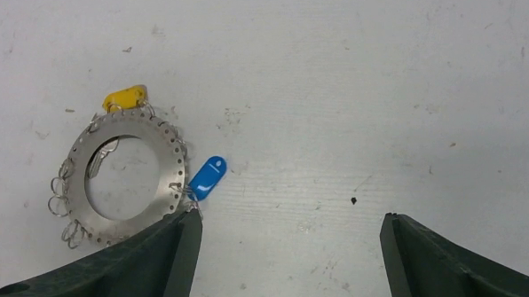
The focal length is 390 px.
1. Swiping the blue-tagged key at [212, 171] away from the gripper: right or left, from the camera's view?
left
2. Trading the positions of the silver key at [110, 146] and the blue-tagged key at [212, 171], which of them, the silver key at [110, 146] or the blue-tagged key at [212, 171], moves to the right?
the silver key
